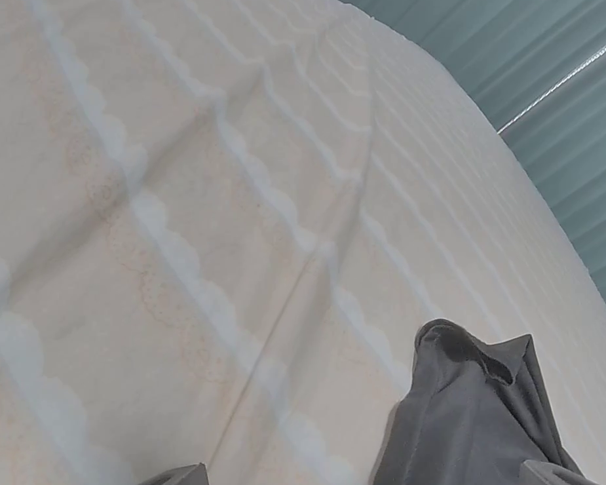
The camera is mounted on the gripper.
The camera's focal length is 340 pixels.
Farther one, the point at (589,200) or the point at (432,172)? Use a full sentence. Between the point at (589,200) and the point at (432,172), the object deeper in the scene is the point at (589,200).
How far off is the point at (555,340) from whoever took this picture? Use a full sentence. The point at (555,340) lies at roughly 370 mm from the camera.
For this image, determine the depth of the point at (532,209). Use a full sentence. Along the camera's viewing axis, the point at (532,209) is 756 mm out.
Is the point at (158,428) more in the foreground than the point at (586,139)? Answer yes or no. Yes
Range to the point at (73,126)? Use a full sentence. From where the picture was taken, the point at (73,126) is about 159 mm away.
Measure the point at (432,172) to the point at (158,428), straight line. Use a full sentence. A string stretched from the point at (432,172) to the point at (158,428) would measure 381 mm.
